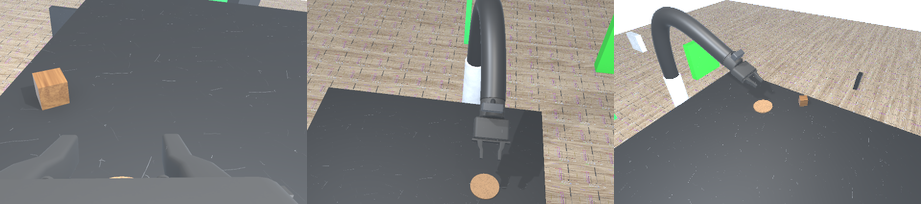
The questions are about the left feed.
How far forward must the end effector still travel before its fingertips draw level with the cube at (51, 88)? Approx. 0.178 meters.
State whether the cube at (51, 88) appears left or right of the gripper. Pretty sure it's left.
